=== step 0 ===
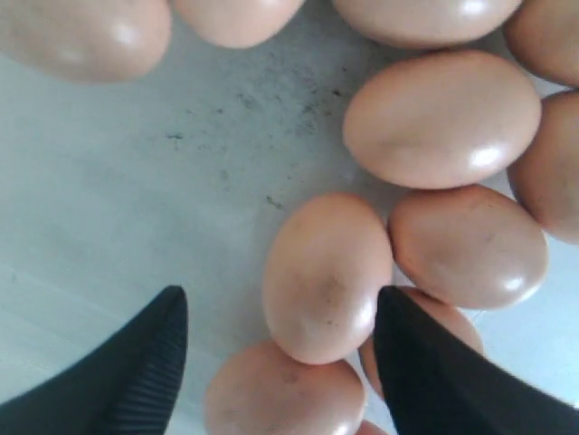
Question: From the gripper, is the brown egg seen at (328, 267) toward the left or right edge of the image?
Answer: right

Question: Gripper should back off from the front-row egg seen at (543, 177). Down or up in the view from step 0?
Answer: down

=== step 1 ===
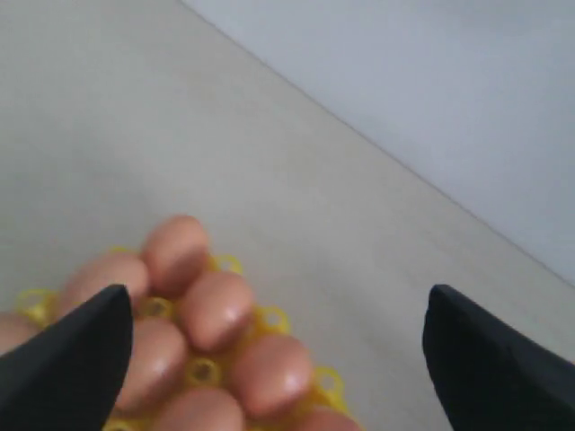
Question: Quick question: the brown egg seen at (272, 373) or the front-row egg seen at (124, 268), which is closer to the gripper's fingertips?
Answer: brown egg

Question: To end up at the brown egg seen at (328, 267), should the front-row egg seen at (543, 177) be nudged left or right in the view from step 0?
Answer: left

